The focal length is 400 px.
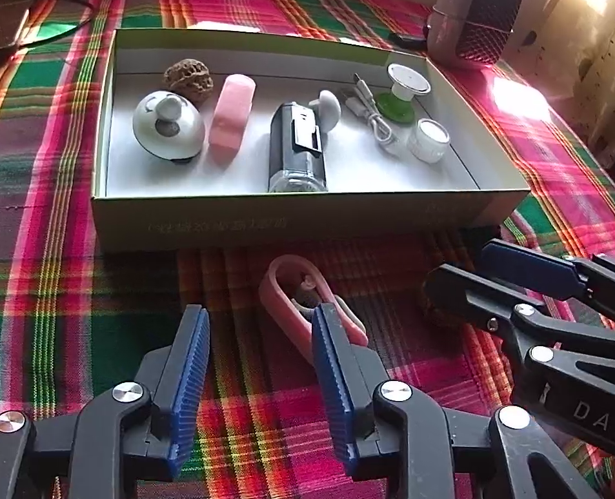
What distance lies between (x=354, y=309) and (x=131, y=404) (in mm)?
121

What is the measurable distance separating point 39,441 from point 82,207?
0.428 ft

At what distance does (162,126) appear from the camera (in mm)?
180

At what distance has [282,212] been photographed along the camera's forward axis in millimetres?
163

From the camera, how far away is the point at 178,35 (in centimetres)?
21.7

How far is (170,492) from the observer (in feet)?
0.370

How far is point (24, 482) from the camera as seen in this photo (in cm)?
4.9

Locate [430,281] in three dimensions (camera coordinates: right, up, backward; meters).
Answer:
(0.052, -0.014, -0.164)

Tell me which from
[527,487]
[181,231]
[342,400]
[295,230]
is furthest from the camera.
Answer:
[295,230]

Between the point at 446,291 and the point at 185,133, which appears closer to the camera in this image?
the point at 446,291

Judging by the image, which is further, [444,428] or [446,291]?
[446,291]

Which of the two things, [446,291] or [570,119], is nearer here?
[446,291]

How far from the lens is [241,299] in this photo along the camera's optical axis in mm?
165

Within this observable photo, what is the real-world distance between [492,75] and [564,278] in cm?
38.1

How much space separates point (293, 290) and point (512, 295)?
8.8 centimetres

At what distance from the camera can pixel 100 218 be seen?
135 mm

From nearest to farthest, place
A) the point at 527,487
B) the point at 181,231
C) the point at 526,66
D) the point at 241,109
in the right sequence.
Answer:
the point at 527,487 → the point at 181,231 → the point at 241,109 → the point at 526,66

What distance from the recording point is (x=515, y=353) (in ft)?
0.373

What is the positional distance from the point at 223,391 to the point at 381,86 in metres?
0.263

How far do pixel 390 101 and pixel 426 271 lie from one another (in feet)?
0.460

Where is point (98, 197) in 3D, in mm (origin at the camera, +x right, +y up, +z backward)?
(-74, 18, -127)

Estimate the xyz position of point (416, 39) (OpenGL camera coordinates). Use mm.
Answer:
(132, 237, -400)

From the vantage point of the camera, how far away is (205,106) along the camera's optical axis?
22.4cm
